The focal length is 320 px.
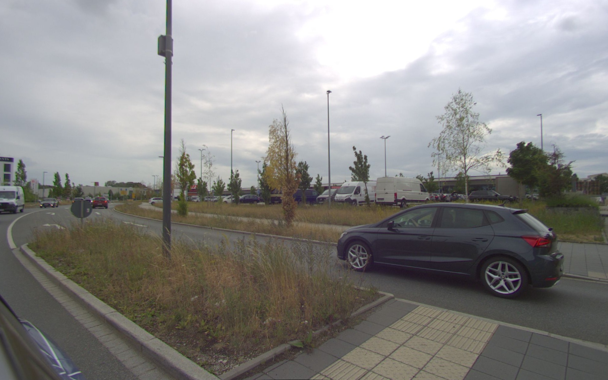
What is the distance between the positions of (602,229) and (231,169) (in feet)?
141

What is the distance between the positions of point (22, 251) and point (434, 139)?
16.3 meters

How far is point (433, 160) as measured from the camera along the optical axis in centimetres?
1708

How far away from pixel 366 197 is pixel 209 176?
57.3 ft

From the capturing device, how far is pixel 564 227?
174 inches

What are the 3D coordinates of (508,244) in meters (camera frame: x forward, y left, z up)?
(4.76, -3.15, -0.81)

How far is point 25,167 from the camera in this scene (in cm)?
4858

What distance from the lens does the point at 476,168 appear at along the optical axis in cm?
1566

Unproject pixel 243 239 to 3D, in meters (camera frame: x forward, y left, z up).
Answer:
(11.95, 2.11, -1.87)

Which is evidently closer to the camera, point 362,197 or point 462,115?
point 462,115

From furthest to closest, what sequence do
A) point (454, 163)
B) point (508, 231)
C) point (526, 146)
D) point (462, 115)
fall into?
point (526, 146) → point (454, 163) → point (462, 115) → point (508, 231)

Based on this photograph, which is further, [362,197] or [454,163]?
[362,197]

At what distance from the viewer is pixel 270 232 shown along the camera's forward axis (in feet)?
43.9

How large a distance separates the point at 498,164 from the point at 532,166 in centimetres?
1518

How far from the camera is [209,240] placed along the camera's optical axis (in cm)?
1125

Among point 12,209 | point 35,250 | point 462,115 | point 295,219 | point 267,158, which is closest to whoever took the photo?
point 35,250

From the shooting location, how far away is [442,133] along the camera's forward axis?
16.5 m

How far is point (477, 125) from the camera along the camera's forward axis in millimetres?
16330

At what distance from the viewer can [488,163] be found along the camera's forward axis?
14.6 metres

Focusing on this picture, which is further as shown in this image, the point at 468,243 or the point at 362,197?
the point at 362,197

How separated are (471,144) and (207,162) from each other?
26312 millimetres

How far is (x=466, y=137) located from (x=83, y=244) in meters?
16.2

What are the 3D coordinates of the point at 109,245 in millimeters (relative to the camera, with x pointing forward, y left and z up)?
(7995, 4802, -1400)
